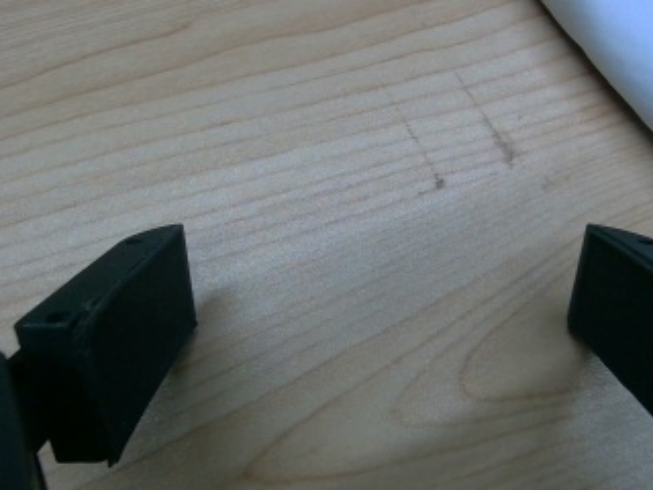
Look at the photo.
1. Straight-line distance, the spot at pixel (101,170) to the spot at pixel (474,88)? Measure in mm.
~106 mm.
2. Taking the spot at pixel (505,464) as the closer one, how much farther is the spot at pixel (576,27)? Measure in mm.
~39 mm.
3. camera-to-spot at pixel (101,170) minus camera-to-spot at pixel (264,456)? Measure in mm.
~31 mm.
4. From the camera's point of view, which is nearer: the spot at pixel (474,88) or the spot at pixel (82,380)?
The spot at pixel (82,380).
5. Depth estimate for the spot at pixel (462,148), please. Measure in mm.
~118 mm.
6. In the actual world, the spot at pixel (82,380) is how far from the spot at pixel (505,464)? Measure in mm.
~77 mm.
